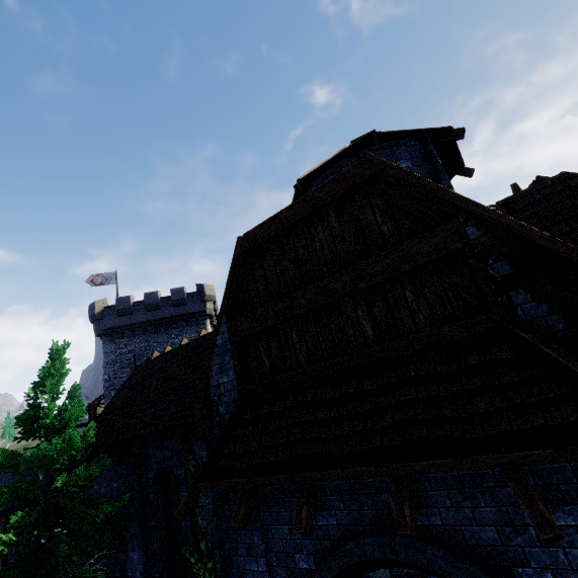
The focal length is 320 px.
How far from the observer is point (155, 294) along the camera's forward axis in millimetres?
31892

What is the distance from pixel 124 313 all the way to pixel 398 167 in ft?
104

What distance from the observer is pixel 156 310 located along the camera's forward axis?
31.9 meters

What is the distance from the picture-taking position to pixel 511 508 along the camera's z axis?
11.8ft

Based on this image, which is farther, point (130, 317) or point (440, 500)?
point (130, 317)

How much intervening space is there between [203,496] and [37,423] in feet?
19.3

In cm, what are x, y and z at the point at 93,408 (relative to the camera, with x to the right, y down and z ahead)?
(-1966, 1197, 3301)

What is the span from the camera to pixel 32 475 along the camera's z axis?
27.9 metres

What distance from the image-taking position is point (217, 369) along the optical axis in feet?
21.2

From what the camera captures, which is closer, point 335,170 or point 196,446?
point 335,170

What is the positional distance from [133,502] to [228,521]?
8.87 m

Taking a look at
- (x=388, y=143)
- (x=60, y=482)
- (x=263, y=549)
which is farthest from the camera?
(x=60, y=482)

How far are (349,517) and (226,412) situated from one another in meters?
2.71

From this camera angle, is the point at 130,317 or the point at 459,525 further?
the point at 130,317

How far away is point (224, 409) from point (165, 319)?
1094 inches

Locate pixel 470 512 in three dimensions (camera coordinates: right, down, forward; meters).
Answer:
(2.08, 2.57, 3.80)

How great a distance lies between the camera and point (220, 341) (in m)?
6.53

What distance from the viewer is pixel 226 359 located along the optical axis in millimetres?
6364

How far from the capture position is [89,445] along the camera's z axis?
45.9ft

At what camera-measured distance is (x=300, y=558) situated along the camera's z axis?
4987 millimetres

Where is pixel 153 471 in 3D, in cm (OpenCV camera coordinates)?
(-499, 668, 1213)

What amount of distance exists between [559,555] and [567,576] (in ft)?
0.57

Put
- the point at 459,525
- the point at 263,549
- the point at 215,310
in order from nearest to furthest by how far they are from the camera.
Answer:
the point at 459,525
the point at 263,549
the point at 215,310
